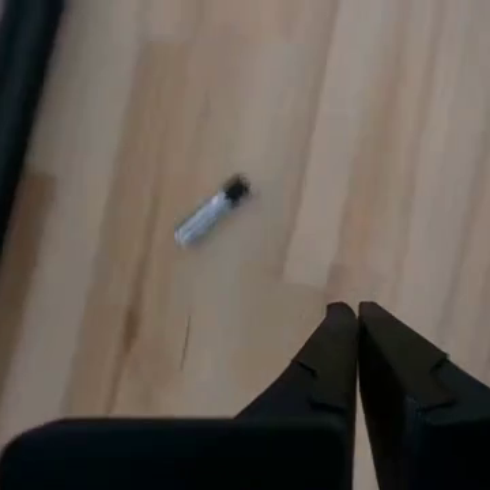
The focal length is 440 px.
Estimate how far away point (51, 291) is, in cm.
21.1
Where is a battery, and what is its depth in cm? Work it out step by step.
Position in the image: (225, 202)
Endpoints: (178, 243), (247, 179)
Span in the image = √((247 - 178)² + (243 - 179)²) = 94 px
Physical span ≈ 4.7 cm
Depth = focal length · physical span / span in the image = 440 · 4.7 / 94 = 22.0 cm
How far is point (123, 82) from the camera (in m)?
0.218
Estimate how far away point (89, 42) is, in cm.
21.7
